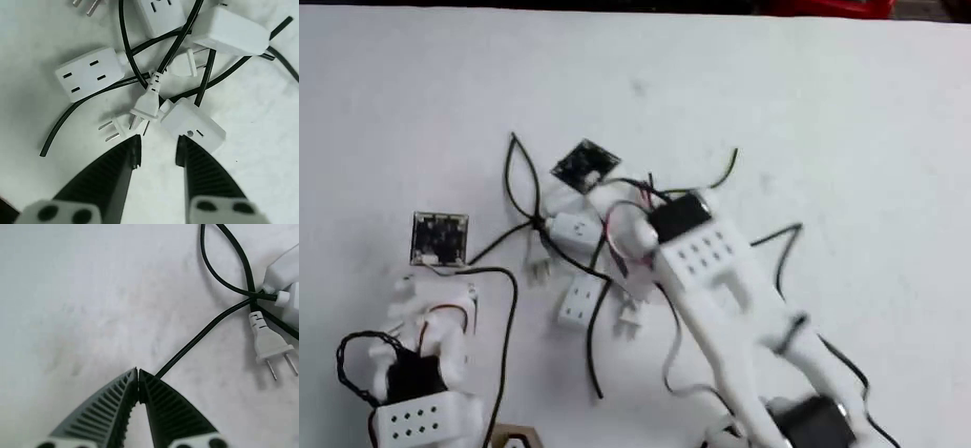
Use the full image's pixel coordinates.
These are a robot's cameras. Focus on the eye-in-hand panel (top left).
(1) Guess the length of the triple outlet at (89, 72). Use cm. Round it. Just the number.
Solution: 5
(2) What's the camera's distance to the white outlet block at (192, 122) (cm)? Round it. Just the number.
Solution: 16
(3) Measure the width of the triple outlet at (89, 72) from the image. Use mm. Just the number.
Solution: 30
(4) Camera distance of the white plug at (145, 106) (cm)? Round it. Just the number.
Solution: 17
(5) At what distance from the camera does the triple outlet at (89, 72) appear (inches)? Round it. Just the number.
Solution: 6
